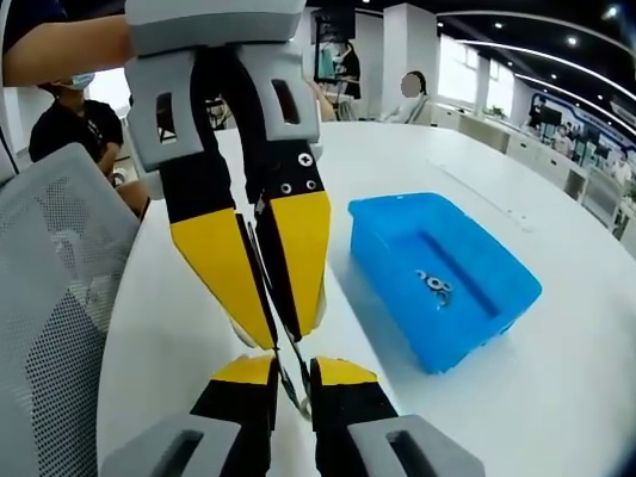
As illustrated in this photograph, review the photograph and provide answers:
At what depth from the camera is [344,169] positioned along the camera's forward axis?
453mm

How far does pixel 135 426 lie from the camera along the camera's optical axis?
9.8 centimetres

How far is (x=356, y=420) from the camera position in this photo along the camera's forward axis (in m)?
0.059

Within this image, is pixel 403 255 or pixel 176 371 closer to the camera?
pixel 176 371

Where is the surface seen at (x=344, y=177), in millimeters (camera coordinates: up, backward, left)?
(105, -422, -46)

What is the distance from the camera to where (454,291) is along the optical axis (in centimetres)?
21.5

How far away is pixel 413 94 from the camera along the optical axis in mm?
1844

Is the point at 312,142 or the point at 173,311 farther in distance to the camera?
the point at 173,311

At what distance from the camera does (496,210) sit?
1.219 feet

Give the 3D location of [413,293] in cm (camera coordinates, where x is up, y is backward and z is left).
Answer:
(-3.8, -16.6, -6.7)

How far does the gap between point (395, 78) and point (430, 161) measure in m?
4.015

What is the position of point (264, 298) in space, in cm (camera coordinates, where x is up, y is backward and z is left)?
(-2.0, -7.9, 1.7)

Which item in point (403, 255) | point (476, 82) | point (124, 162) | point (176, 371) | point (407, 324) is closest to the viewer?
point (176, 371)

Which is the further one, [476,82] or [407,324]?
[476,82]

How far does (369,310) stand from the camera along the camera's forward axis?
0.201 meters

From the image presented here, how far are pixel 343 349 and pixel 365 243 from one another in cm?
9.6

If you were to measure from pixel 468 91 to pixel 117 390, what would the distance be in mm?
6096

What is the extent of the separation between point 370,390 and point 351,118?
2705 millimetres

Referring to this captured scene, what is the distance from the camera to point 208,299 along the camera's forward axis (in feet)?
0.652

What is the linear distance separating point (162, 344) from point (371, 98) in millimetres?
4879

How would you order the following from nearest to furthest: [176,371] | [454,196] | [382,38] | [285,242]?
1. [285,242]
2. [176,371]
3. [454,196]
4. [382,38]

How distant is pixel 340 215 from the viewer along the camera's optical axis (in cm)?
32.1

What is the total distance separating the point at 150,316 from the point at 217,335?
6.8 centimetres
